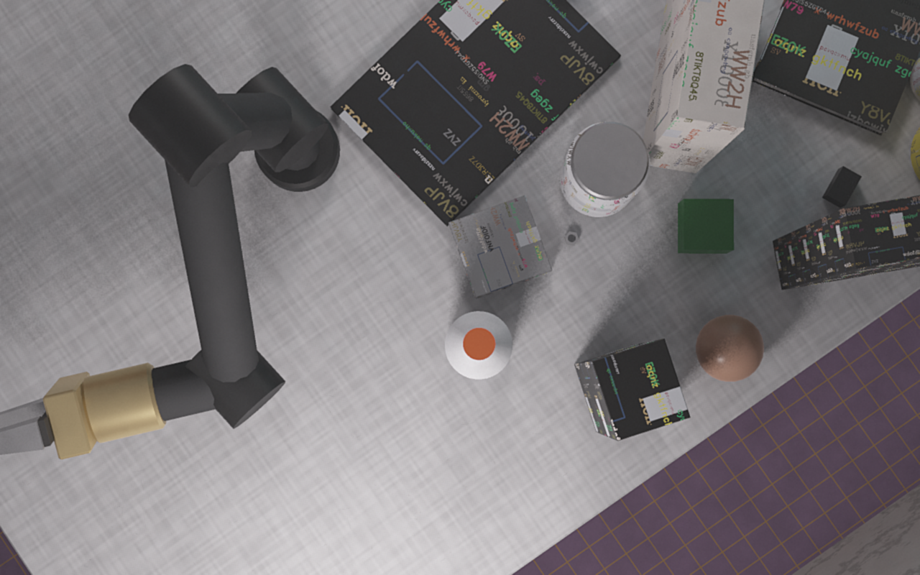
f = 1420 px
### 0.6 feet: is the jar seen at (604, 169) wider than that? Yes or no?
no

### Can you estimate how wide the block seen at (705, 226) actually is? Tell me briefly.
Something like 0.2 feet.

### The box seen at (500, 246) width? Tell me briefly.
My estimate is 0.3 feet.

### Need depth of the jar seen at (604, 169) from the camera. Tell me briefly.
I'd estimate 4.4 feet.

